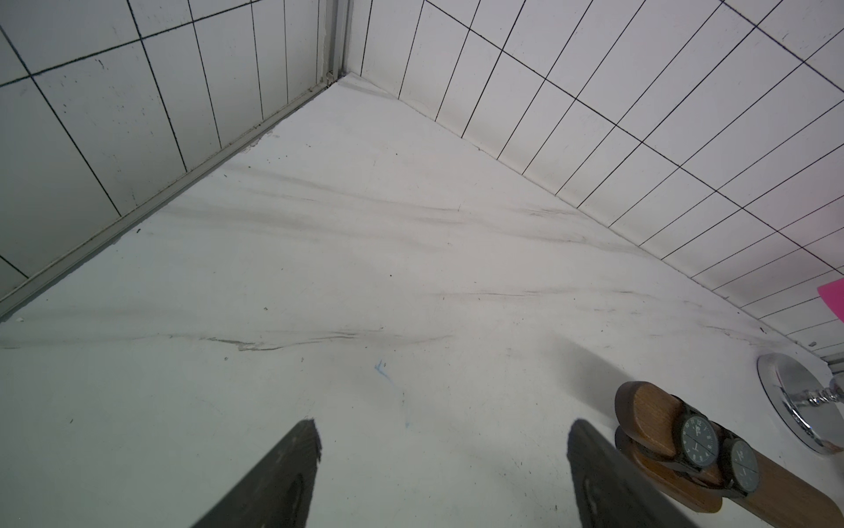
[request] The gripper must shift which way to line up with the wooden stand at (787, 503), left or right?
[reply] Right, judging by the image.
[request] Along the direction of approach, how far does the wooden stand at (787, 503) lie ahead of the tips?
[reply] 8.8 cm from the fingertips.
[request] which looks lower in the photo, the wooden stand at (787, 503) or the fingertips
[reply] The wooden stand at (787, 503) is lower in the photo.
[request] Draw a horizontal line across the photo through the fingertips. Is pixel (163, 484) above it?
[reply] No.
